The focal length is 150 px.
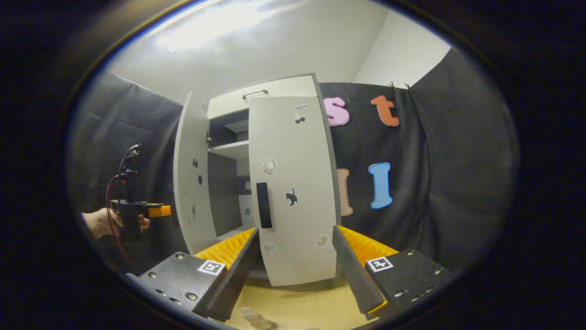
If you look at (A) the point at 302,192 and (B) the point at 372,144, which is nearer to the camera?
(A) the point at 302,192

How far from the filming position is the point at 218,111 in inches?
21.55

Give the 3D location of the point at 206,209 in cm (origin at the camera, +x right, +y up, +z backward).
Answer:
(-33.0, -17.5, -46.3)

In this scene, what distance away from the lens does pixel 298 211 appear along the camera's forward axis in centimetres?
42.0

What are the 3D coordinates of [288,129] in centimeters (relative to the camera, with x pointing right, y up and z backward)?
(-1.8, 14.0, -44.3)

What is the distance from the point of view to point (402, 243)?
27.79 inches

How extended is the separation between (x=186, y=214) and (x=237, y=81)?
7.375 ft

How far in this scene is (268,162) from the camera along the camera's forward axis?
42.4 cm

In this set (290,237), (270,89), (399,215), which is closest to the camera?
(290,237)

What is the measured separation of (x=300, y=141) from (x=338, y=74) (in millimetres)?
2326

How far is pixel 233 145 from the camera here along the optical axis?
1.795ft

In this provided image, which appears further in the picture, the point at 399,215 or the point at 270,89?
the point at 399,215

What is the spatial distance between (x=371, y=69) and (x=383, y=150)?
1.571m

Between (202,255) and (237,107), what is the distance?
0.608m

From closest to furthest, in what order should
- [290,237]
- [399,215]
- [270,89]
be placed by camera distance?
[290,237], [270,89], [399,215]

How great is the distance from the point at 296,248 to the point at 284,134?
0.412m

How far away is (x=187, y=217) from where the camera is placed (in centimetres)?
33.5

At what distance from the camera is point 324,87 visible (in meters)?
0.871

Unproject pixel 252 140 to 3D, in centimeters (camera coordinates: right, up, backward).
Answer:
(-12.4, 9.7, -42.4)

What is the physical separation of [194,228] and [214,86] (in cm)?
233.0

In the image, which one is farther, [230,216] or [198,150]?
[230,216]

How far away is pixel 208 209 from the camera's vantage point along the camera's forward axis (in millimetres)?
481

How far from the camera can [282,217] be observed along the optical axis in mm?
413
